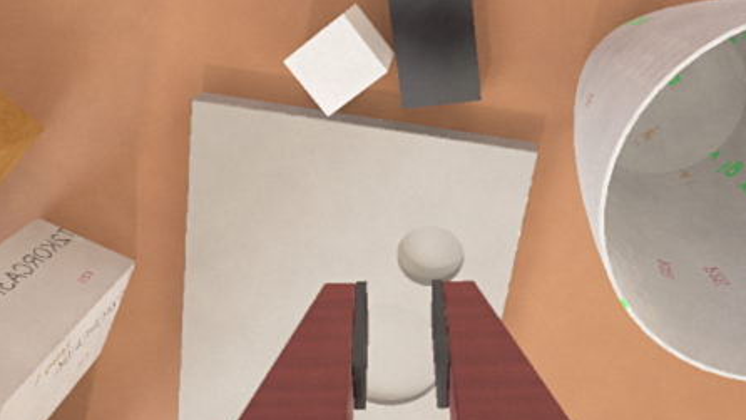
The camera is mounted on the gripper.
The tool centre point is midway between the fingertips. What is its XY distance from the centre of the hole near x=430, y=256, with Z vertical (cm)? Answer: 8
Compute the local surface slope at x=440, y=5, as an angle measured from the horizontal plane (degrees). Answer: 0
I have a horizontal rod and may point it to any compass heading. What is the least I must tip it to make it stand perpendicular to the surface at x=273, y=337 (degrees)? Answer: 90
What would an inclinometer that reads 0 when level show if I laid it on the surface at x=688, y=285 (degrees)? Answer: 84
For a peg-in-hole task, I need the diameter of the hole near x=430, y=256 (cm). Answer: 3
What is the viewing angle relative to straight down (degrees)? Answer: 24
